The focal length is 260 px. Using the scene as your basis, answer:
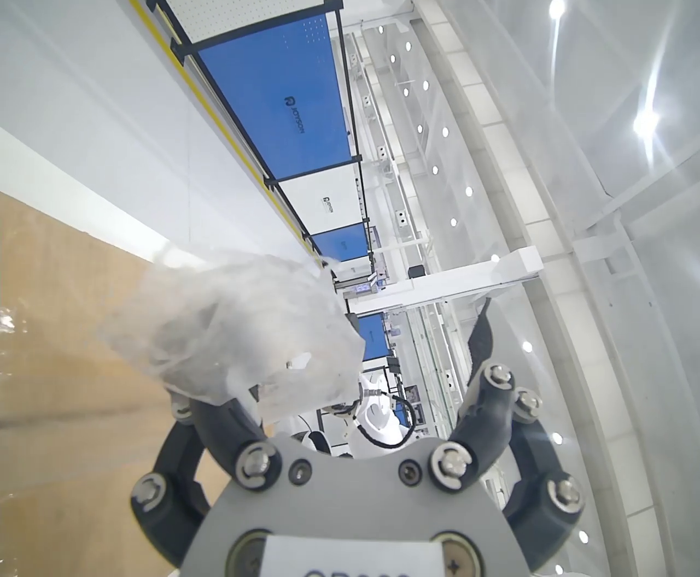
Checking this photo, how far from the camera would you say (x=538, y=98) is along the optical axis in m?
4.504

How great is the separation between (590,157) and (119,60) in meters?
5.781

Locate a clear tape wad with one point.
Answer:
[228,323]

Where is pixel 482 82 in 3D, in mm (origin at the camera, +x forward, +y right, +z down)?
(5601, 2812, -4643)

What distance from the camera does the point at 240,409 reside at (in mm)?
75

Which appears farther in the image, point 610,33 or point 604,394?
point 604,394

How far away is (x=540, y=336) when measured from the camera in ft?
17.512

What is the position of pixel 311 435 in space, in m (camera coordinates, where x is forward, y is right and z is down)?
(1.880, -0.326, 1.072)

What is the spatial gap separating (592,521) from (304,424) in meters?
6.530

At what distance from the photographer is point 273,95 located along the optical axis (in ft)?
6.913

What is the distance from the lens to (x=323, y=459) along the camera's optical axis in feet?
0.201

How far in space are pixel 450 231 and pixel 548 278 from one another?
2.922 meters

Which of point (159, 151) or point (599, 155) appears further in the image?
point (599, 155)

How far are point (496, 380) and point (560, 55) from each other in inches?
247.24

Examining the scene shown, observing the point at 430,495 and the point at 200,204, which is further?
the point at 200,204

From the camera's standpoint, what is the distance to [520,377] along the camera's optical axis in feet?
0.275

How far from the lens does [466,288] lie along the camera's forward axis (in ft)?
18.501

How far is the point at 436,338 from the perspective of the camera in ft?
24.419
